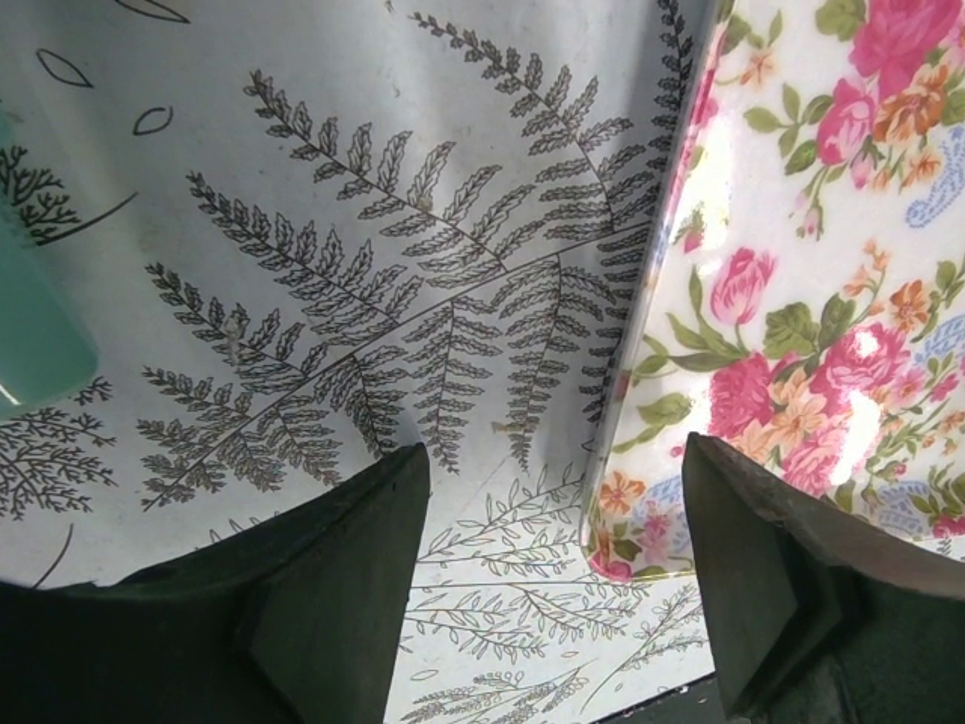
(1) If the photo were rotated a quarter turn counterclockwise, would the floral board seen at [909, 169] end up nearer the top or bottom?
[A] top
[B] bottom
Solution: A
(2) After spinning the image a half circle, would the floral board seen at [909, 169] lie right or left of centre?
[A] left
[B] right
Solution: A
